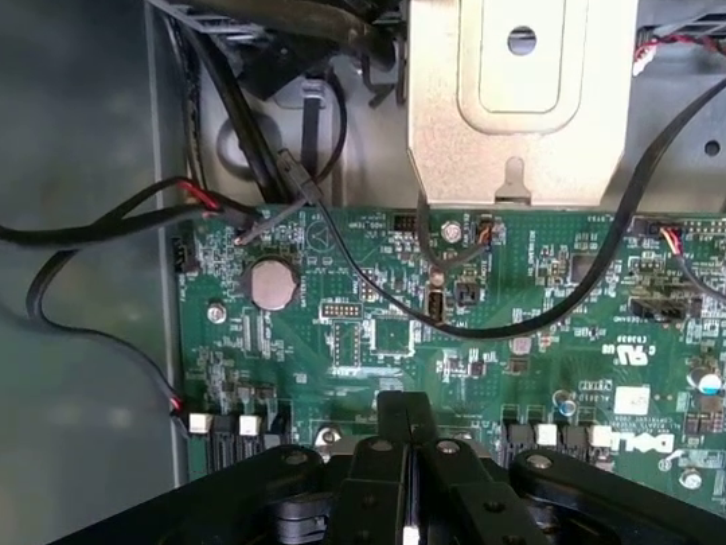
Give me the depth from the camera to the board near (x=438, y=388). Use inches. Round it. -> It's 9 inches away.
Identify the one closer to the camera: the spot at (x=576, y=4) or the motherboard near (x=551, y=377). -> The spot at (x=576, y=4), it seems.
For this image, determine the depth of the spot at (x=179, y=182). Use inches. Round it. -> It's 7 inches away.
